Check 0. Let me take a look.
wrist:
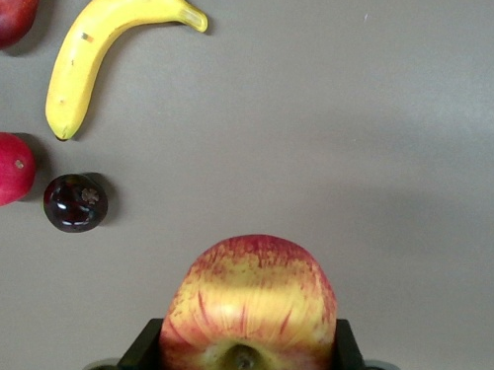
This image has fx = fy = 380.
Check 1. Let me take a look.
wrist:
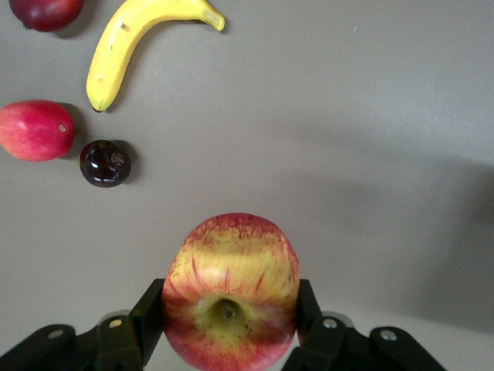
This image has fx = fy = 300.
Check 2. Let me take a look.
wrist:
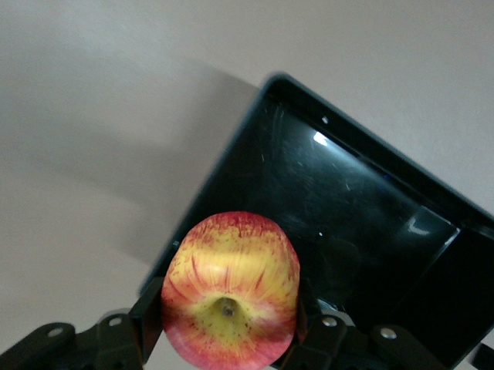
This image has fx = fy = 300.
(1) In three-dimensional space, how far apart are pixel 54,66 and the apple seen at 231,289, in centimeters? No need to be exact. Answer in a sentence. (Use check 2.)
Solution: The apple seen at 231,289 lies at a distance from pixel 54,66 of about 33 centimeters.
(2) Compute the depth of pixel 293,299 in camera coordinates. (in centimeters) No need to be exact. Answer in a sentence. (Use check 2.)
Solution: Pixel 293,299 is at a depth of 13 centimeters.
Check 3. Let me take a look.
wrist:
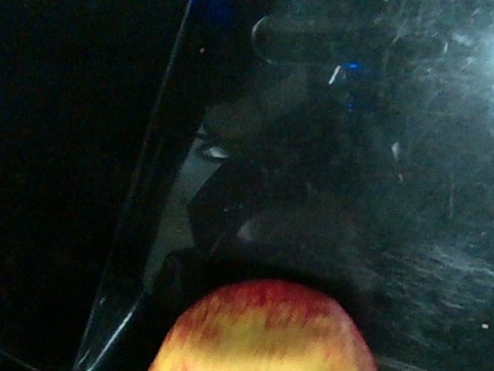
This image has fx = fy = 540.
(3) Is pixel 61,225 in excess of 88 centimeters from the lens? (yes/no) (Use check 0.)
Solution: no
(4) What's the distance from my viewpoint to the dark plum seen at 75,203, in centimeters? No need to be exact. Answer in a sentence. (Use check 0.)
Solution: Along the camera's viewing axis, the dark plum seen at 75,203 is 38 centimeters out.
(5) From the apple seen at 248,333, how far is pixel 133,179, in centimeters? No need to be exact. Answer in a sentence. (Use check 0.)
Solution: The vector from the apple seen at 248,333 to pixel 133,179 has a length of 34 centimeters.
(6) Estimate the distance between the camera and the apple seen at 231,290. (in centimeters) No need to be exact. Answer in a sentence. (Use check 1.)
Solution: Relative to the camera, the apple seen at 231,290 sits at a depth of 12 centimeters.
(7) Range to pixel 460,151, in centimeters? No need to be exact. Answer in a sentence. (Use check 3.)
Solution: From where the picture was taken, pixel 460,151 is about 16 centimeters away.
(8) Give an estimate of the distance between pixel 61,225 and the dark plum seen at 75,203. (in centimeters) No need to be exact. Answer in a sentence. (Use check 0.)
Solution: The real-world distance between pixel 61,225 and the dark plum seen at 75,203 is approximately 3 centimeters.
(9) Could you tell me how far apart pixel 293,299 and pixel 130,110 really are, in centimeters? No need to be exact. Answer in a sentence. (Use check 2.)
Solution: The distance from pixel 293,299 to pixel 130,110 is 28 centimeters.
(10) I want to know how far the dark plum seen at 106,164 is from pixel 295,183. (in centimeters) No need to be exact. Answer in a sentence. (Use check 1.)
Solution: The estimated distance from pixel 295,183 to the dark plum seen at 106,164 is 24 centimeters.
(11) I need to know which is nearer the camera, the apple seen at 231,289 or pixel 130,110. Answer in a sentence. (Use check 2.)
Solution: Depth-wise, of the apple seen at 231,289 and pixel 130,110, the nearer is the apple seen at 231,289.
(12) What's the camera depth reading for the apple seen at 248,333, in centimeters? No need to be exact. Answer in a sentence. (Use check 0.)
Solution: The depth of the apple seen at 248,333 is 12 centimeters.
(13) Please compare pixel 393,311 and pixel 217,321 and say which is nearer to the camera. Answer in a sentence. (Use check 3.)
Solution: Comparing pixel 393,311 and pixel 217,321, the smaller distance from the camera belongs to pixel 217,321.
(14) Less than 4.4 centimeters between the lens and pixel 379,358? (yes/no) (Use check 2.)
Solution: no
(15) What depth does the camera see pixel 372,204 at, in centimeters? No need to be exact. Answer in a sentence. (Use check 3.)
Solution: The camera depth at pixel 372,204 is 17 centimeters.
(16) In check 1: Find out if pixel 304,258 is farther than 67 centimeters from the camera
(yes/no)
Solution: no
